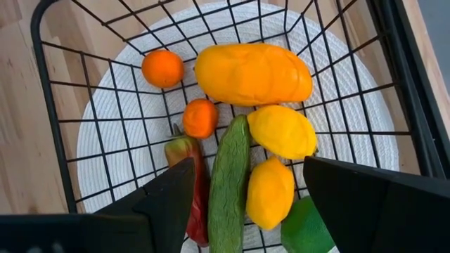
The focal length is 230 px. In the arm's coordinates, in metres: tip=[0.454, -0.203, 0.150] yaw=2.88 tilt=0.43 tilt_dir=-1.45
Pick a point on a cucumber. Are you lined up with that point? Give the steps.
Cucumber: pixel (228, 183)
Spot straight below the gripper: (261, 148)
Error right in the image ≈ -0.031 m
Error up in the image ≈ -0.033 m
Image right, in the arm's axes = (cos(yaw), sin(yaw)) = (cos(2.88), sin(2.88)) = (-0.966, 0.259)
Image up, in the arm's axes = (-sin(yaw), cos(yaw)) = (-0.259, -0.966)
Move = error right * image right + error up * image up = -0.031 * (-0.966, 0.259) + (-0.033) * (-0.259, -0.966) = (0.038, 0.024) m
Target = tip + move = (0.454, -0.203) + (0.038, 0.024) = (0.492, -0.179) m
Distance to move = sqrt(0.038^2 + 0.024^2) = 0.045 m
Lined up (within 0.02 m)? 0.045 >= 0.02, so no
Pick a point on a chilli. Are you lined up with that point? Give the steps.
Chilli: pixel (200, 200)
Spot straight below the gripper: (261, 148)
Error right in the image ≈ -0.063 m
Error up in the image ≈ -0.054 m
Image right, in the arm's axes = (cos(yaw), sin(yaw)) = (cos(2.88), sin(2.88)) = (-0.966, 0.259)
Image up, in the arm's axes = (-sin(yaw), cos(yaw)) = (-0.259, -0.966)
Move = error right * image right + error up * image up = -0.063 * (-0.966, 0.259) + (-0.054) * (-0.259, -0.966) = (0.075, 0.036) m
Target = tip + move = (0.454, -0.203) + (0.075, 0.036) = (0.529, -0.167) m
Distance to move = sqrt(0.075^2 + 0.036^2) = 0.083 m
Lined up (within 0.02 m)? 0.083 >= 0.02, so no
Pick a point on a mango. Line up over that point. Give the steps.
Mango: pixel (254, 74)
Spot straight below the gripper: (261, 148)
Error right in the image ≈ -0.004 m
Error up in the image ≈ 0.069 m
Image right, in the arm's axes = (cos(yaw), sin(yaw)) = (cos(2.88), sin(2.88)) = (-0.966, 0.259)
Image up, in the arm's axes = (-sin(yaw), cos(yaw)) = (-0.259, -0.966)
Move = error right * image right + error up * image up = -0.004 * (-0.966, 0.259) + 0.069 * (-0.259, -0.966) = (-0.014, -0.068) m
Target = tip + move = (0.454, -0.203) + (-0.014, -0.068) = (0.440, -0.271) m
Distance to move = sqrt((-0.014)^2 + (-0.068)^2) = 0.069 m
Lined up before moving (within 0.02 m)? 0.069 >= 0.02, so no
